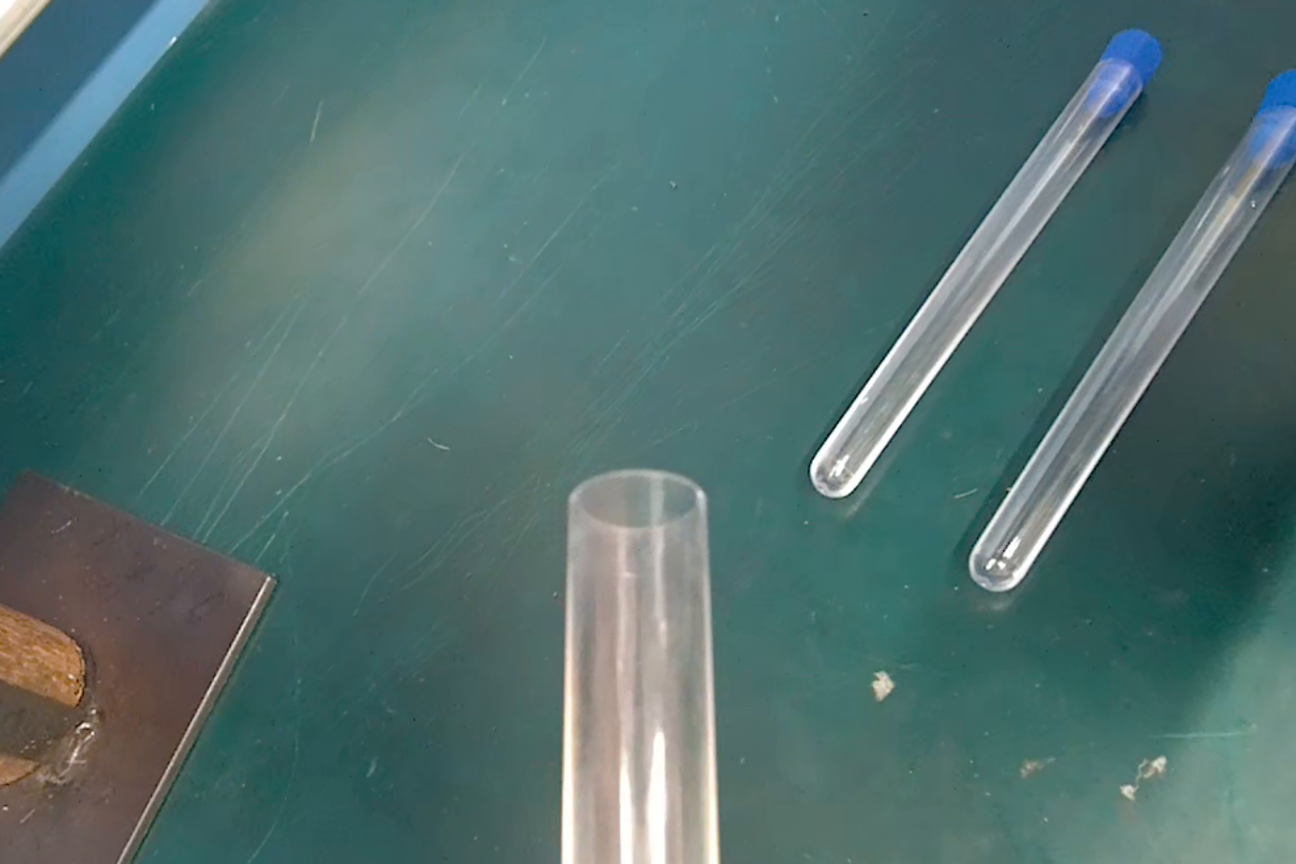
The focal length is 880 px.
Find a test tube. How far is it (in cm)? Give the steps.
Position in the image: (1010, 223)
Endpoints: (821, 491), (1149, 34)
Span in the image = √((1149 - 821)² + (491 - 34)²) = 563 px
Real span ≈ 15.9 cm
Distance from the camera = focal length · real span / span in the image = 880 · 15.9 / 563 = 24.9 cm
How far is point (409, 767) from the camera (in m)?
0.252
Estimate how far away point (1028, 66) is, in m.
0.278
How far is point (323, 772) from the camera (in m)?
0.259
